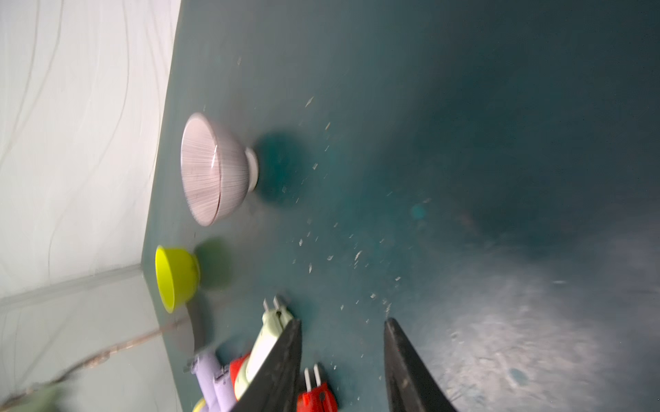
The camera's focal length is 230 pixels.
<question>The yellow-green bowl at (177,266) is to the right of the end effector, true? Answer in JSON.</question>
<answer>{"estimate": false}</answer>
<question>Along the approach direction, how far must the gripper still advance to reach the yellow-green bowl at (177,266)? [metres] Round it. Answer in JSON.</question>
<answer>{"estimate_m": 0.26}</answer>
